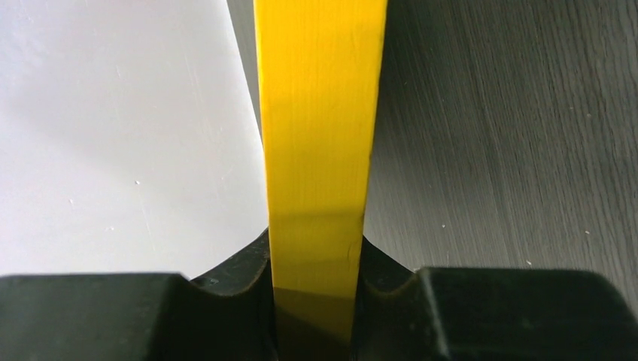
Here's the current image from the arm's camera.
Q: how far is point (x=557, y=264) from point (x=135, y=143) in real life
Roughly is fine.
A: about 24 in
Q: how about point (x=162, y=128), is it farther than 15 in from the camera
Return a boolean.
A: true
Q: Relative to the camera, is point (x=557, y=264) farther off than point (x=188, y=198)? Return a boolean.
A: false
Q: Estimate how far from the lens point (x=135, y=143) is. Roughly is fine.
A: about 23 in
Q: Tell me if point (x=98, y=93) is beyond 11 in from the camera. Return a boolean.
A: true
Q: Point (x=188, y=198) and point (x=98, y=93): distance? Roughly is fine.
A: about 9 in
